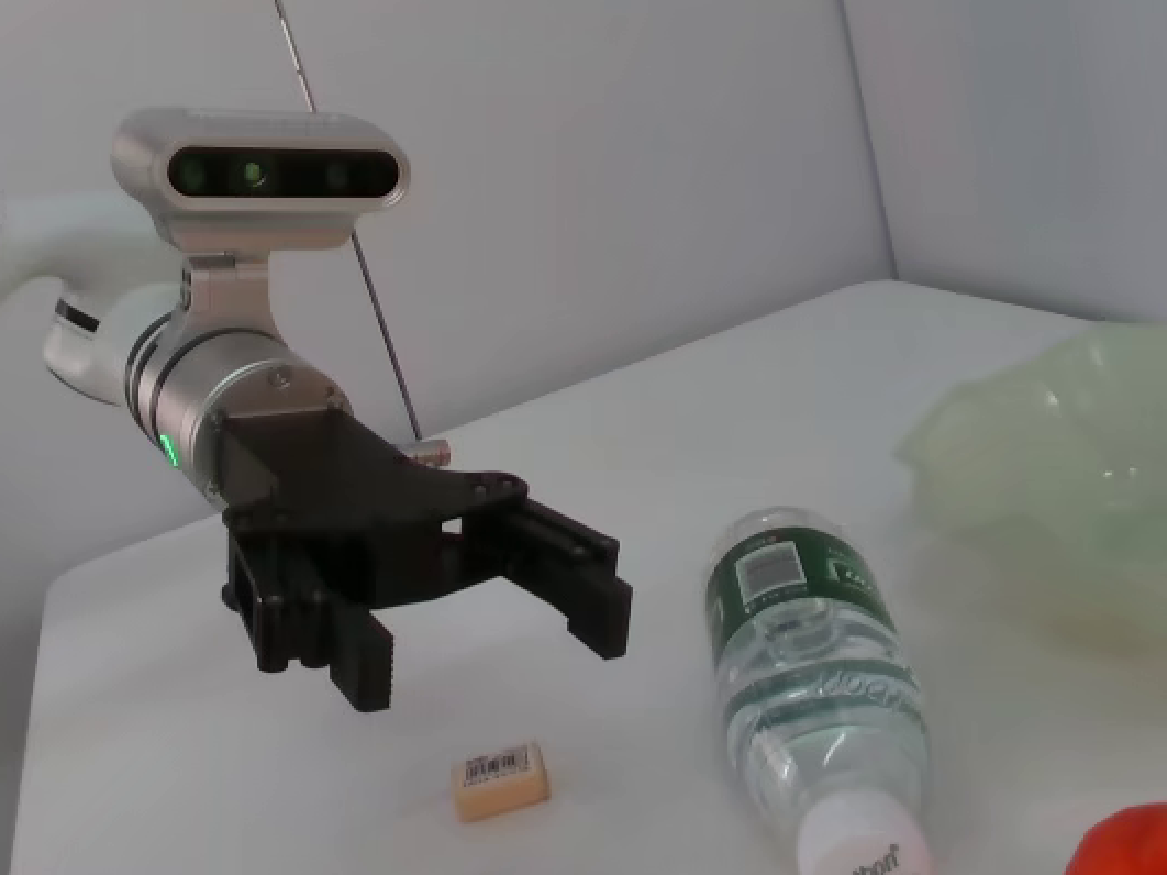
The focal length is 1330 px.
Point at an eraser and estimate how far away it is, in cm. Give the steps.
Position in the image: (502, 779)
Edges: (453, 795), (546, 769)
Apparent size = sqrt((546 - 453)^2 + (795 - 769)^2) = 97 px
Real size ≈ 3.3 cm
Depth = focal length * real size / apparent size = 1330 * 3.3 / 97 = 45.2 cm
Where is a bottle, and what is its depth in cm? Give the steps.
Position in the image: (814, 676)
Edges: (721, 733), (922, 706)
Apparent size = sqrt((922 - 721)^2 + (733 - 706)^2) = 203 px
Real size ≈ 5.8 cm
Depth = focal length * real size / apparent size = 1330 * 5.8 / 203 = 38.0 cm
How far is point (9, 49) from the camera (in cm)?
78.2
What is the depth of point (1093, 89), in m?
0.68
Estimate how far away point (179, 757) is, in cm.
56.1
